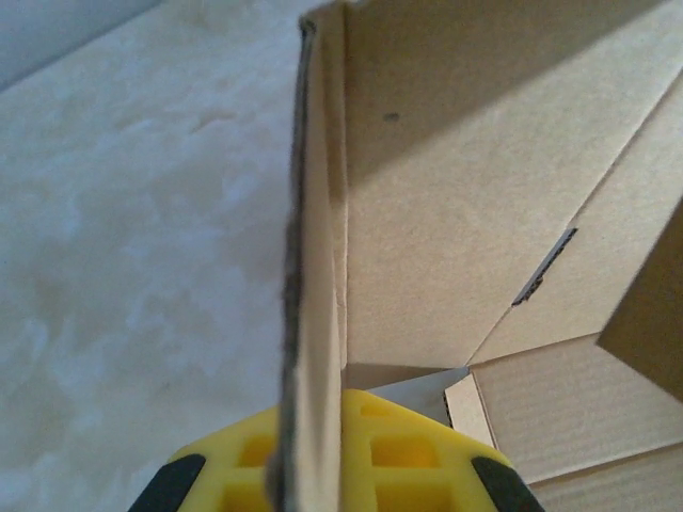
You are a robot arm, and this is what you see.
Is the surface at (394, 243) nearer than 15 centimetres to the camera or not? yes
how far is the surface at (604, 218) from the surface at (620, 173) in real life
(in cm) 1.6
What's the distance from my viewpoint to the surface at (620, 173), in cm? 8.1
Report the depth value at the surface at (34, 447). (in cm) 17.9
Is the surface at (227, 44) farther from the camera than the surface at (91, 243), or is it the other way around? surface at (227, 44)
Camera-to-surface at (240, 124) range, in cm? 24.6
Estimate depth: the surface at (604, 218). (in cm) 9.4
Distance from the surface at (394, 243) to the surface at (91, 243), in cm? 19.5
